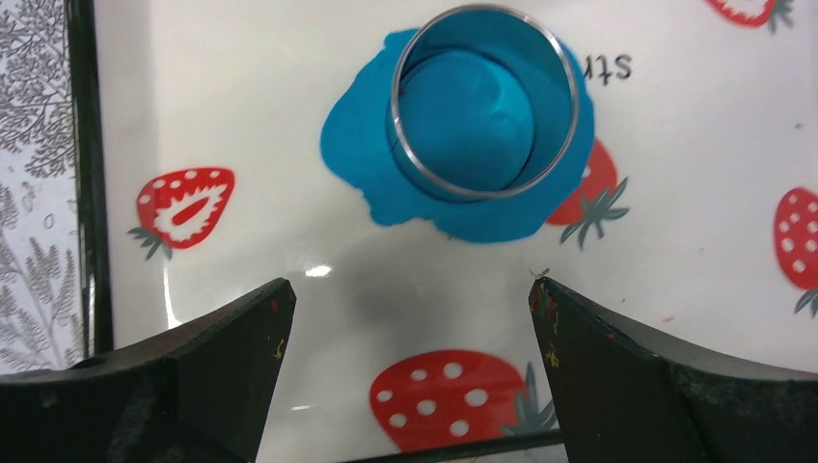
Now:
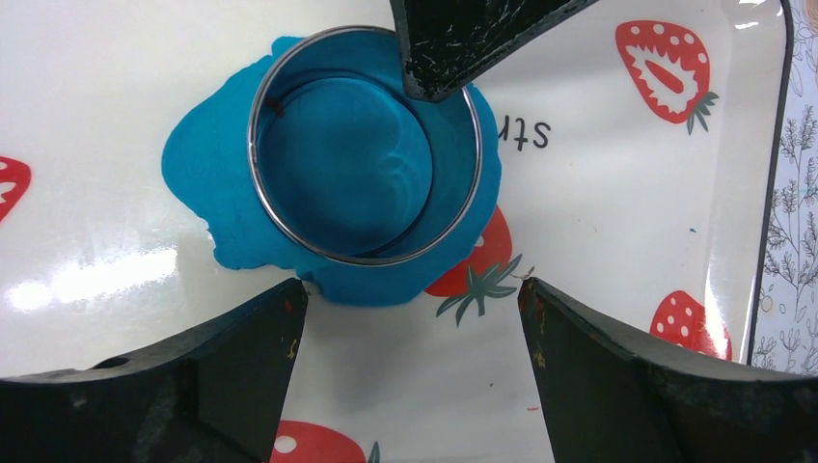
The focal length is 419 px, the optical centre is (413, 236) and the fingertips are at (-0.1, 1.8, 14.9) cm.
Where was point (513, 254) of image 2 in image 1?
[619, 179]
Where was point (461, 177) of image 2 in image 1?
[558, 118]
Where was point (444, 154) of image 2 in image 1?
[540, 102]
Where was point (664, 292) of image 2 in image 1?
[780, 192]
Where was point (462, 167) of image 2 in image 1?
[558, 109]
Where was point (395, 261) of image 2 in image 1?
[516, 191]
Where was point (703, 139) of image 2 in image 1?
[790, 35]
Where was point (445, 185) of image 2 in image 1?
[545, 129]
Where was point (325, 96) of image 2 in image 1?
[435, 71]
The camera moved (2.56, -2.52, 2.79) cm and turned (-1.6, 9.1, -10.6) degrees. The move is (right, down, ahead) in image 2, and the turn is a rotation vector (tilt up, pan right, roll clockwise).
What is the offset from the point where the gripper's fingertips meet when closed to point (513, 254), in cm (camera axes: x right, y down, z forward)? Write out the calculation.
In image 1: (619, 179)
Lens distortion: small
With the camera's turn undone = (619, 179) rotated by (1.6, -9.1, 10.6) degrees = (550, 202)
Shift in y = 202 - 254 = -52 px
Pixels from centre = 202 - 236 = -34 px
Depth = (focal length * move down - pixels from centre * move ahead) / shift = (419 * (-2.52) - (-34) * 2.79) / (-52) = (-1055.88 - (-94.86)) / (-52) = -961.02 / (-52) = 18.5 cm
Right of the camera = (x - centre x) * depth / focal length = (513 - 413) * 18.5 / 419 = 4.4 cm
Down from the camera = (y - centre y) * depth / focal length = (254 - 236) * 18.5 / 419 = 0.8 cm
From the fingertips = (right, down, depth) - fingertips = (4.4, 0.8, 18.5) - (-0.1, 1.8, 14.9) = (4.5, -1.0, 3.6) cm
Would closing now pinch that exact spot? no
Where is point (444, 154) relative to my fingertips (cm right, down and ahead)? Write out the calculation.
In image 1: (540, 102)
Lens distortion: small
With the camera's turn undone = (540, 102) rotated by (1.6, -9.1, 10.6) degrees = (494, 113)
Shift in x = 494 - 444 = 50 px
Pixels from centre = 494 - 413 = 81 px
Depth = (focal length * move right - pixels from centre * move ahead) / shift = (419 * 2.56 - 81 * 2.79) / 50 = (1072.64 - 225.99) / 50 = 846.65 / 50 = 16.9 cm
Right of the camera = (x - centre x) * depth / focal length = (444 - 413) * 16.9 / 419 = 1.3 cm
Down from the camera = (y - centre y) * depth / focal length = (154 - 236) * 16.9 / 419 = -3.3 cm
From the fingertips = (right, down, depth) - fingertips = (1.3, -3.3, 16.9) - (-0.1, 1.8, 14.9) = (1.4, -5.1, 2.0) cm
Would closing now pinch that exact spot? no
